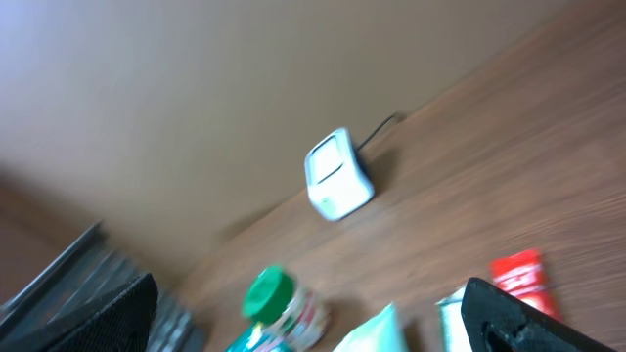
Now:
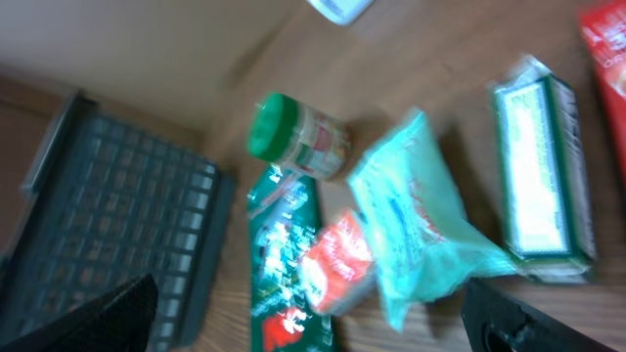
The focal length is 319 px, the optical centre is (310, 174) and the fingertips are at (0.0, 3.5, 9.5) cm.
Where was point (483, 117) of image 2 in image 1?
[435, 318]
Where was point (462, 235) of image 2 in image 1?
out of view
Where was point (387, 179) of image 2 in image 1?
out of view
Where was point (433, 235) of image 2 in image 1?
out of view
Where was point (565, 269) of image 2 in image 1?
out of view
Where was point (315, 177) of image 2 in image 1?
[291, 347]
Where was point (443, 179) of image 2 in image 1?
out of view
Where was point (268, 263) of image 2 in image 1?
out of view
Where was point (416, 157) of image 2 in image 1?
[386, 340]
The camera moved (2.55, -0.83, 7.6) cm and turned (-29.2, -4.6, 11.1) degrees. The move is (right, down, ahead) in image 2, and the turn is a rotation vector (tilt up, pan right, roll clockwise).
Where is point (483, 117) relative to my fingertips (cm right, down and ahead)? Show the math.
Match in image 1: (435, 318)
Lens distortion: small
Corrected for the turn = (435, 318) rotated by (29.2, 4.6, -11.1) degrees = (465, 122)
Parallax in x = 465 - 483 = -18 px
Pixels from centre = 465 - 310 = 155 px
Depth = (focal length * move right - pixels from centre * move ahead) / parallax = (319 * 2.55 - 155 * 7.6) / (-18) = (813.45 - 1178) / (-18) = -364.55 / (-18) = 20.3 cm
Right of the camera = (x - centre x) * depth / focal length = (483 - 310) * 20.3 / 319 = 11.0 cm
Down from the camera = (y - centre y) * depth / focal length = (117 - 174) * 20.3 / 319 = -3.6 cm
From the fingertips = (right, down, depth) - fingertips = (11.0, -3.6, 20.3) - (0.0, 3.5, 9.5) = (11.0, -7.1, 10.8) cm
Is that point where the fingertips would close? no
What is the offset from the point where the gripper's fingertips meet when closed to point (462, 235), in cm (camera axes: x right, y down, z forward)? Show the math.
Match in image 1: out of view, so can't triangulate
Depth ~ 16.4 cm
Right of the camera = (x - centre x) * depth / focal length = (462 - 310) * 16.4 / 319 = 7.8 cm
Down from the camera = (y - centre y) * depth / focal length = (235 - 174) * 16.4 / 319 = 3.1 cm
From the fingertips = (right, down, depth) - fingertips = (7.8, 3.1, 16.4) - (0.0, 3.5, 9.5) = (7.8, -0.4, 6.9) cm
Is that point where the fingertips would close? no
